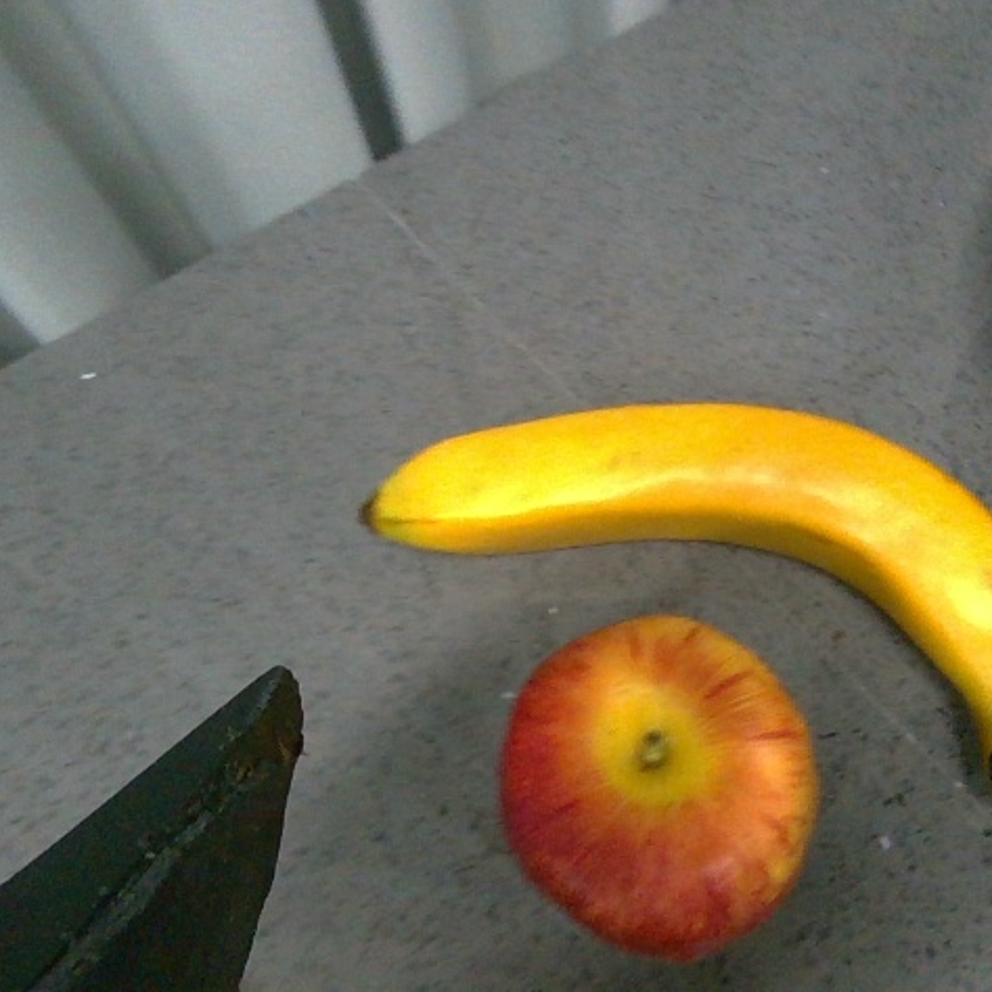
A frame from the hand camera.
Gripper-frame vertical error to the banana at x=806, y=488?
Down 0.034 metres.

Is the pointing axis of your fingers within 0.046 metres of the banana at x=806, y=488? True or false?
False.

